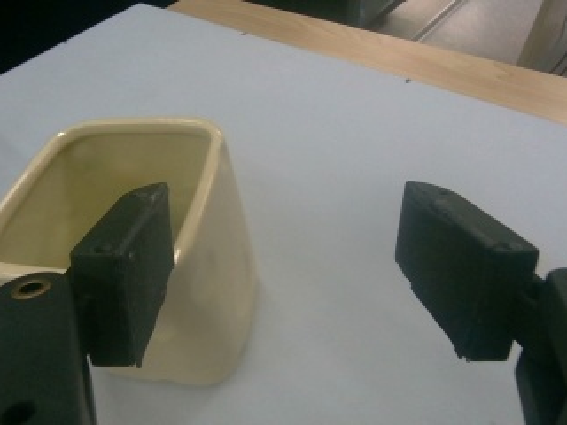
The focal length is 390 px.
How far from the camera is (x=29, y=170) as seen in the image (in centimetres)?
15.0

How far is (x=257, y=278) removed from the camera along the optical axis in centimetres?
23.0

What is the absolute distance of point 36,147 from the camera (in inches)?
12.99

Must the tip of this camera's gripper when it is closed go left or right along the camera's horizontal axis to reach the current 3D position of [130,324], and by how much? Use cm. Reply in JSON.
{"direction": "left", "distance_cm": 3.1}

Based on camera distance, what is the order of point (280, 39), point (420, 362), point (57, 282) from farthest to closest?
point (280, 39)
point (420, 362)
point (57, 282)

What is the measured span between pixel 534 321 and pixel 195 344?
117mm

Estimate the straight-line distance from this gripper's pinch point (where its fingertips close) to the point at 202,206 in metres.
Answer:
0.035

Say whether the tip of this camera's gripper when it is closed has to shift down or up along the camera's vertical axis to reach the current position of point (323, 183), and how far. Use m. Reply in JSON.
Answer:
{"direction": "up", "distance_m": 0.030}

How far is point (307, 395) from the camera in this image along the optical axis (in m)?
0.191

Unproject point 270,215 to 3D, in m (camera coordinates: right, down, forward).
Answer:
(-0.010, 0.002, 0.265)

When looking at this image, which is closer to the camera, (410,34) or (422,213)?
(422,213)

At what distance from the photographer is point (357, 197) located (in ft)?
0.889

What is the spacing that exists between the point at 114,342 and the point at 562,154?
12.63 inches

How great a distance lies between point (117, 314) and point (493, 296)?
0.237 ft

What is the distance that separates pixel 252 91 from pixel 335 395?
0.272 metres

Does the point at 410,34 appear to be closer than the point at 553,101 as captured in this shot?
No

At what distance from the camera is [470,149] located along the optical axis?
295mm

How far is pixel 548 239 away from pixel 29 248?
27.8cm

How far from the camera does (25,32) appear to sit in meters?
0.525

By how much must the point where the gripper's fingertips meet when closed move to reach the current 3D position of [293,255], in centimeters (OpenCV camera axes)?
(0.5, 1.9, 13.1)

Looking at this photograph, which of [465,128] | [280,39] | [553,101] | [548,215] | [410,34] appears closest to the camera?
[548,215]

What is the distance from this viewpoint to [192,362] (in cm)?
16.4

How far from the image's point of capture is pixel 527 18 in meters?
1.805

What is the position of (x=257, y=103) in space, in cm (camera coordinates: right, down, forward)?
(-2.4, -9.9, 34.8)

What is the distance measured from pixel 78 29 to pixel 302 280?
572 millimetres

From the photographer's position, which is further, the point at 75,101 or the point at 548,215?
the point at 75,101

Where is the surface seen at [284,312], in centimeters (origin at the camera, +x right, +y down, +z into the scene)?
(0.0, 5.7, 21.9)
